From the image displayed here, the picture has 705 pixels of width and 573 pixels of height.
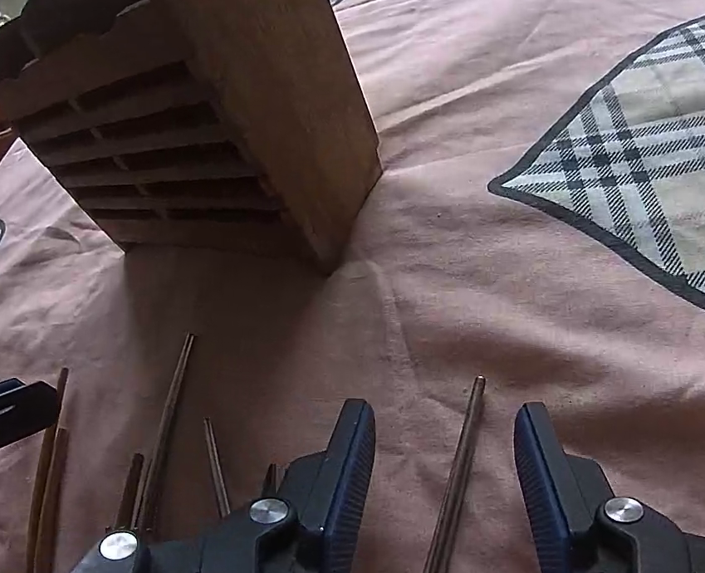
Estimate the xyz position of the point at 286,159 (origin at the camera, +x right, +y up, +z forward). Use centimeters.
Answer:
(-2.2, 4.1, 16.1)

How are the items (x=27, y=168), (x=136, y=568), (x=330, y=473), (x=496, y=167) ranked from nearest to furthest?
(x=136, y=568)
(x=330, y=473)
(x=496, y=167)
(x=27, y=168)

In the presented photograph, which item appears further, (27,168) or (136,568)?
(27,168)

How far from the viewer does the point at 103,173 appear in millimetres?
197

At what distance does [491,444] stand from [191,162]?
13.0cm

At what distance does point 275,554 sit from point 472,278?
11.3cm

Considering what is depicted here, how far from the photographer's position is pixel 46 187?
0.368 m

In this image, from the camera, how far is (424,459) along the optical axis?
0.134m

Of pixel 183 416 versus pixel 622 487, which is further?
pixel 183 416

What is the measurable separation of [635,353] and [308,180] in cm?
11.8

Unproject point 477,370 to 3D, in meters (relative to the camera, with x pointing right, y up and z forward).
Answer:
(0.036, -0.025, 0.144)

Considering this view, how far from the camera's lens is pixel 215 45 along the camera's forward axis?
0.125 metres

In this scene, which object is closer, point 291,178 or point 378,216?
point 291,178

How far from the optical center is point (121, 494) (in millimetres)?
165

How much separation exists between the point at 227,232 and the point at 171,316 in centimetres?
4.5

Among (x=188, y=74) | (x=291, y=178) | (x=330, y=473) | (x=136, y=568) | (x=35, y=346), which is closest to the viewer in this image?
(x=136, y=568)

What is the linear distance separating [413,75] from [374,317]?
144mm

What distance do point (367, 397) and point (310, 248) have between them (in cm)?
5.9

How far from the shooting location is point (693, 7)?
20.4 cm

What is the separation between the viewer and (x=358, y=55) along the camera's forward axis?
28.7 cm

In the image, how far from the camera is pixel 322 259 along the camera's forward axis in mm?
187

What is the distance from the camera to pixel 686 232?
5.44 inches

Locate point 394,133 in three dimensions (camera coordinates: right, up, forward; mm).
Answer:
(18, 70, 225)
